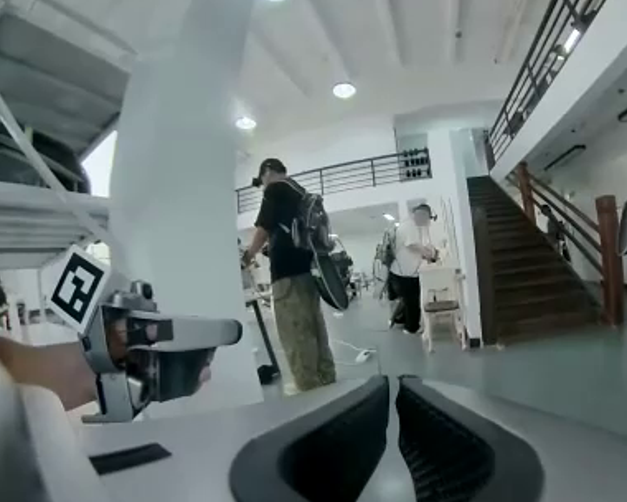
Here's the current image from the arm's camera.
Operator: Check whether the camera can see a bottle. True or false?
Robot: false
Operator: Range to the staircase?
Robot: 2.15 meters
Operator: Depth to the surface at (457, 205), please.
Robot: 1.95 meters
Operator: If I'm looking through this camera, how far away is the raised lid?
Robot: not in frame
